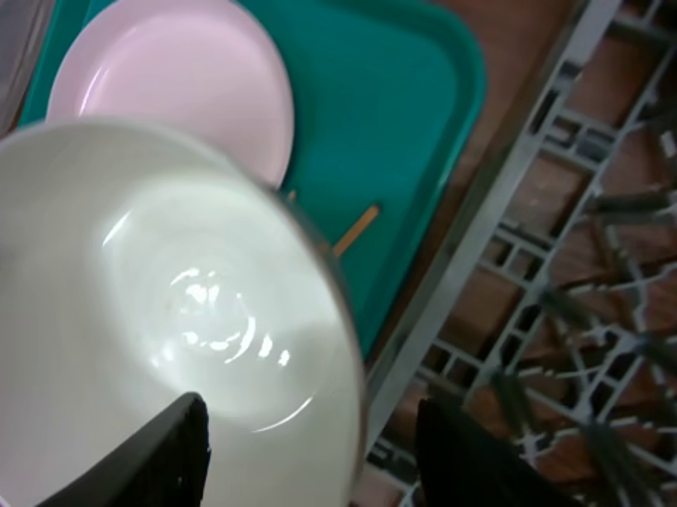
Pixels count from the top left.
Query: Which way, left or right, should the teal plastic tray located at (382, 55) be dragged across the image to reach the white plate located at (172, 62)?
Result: left
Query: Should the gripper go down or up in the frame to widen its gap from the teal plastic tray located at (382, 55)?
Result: down
